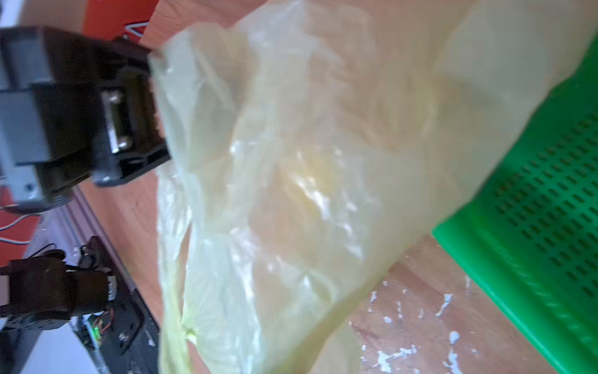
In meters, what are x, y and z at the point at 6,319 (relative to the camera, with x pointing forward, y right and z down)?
(0.315, -0.352, 0.149)

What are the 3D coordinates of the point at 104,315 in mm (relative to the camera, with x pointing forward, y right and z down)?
(449, -320, 197)

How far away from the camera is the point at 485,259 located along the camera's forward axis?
18.5cm

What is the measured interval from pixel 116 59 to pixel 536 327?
0.802 feet

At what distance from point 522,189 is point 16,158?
33.1 cm

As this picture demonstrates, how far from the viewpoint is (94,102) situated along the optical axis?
0.13m

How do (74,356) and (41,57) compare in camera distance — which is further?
(74,356)

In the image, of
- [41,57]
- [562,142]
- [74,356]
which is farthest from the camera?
[74,356]

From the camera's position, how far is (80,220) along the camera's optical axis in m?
0.54

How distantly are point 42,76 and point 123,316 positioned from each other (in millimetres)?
432

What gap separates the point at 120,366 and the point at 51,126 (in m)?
0.45

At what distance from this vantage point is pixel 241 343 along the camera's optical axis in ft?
0.25

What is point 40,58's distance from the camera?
0.358 feet

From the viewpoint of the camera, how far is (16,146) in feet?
0.36

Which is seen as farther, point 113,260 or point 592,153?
point 113,260

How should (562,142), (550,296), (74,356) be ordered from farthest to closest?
(74,356) > (562,142) > (550,296)

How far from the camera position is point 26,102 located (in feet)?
0.36

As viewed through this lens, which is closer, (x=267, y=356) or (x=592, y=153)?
(x=267, y=356)

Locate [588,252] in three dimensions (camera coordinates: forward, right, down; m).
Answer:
(0.237, 0.205, 0.044)

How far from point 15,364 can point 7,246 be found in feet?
0.78

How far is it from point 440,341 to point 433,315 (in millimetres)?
19

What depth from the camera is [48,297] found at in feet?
1.15

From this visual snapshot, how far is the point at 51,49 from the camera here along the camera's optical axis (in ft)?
0.37
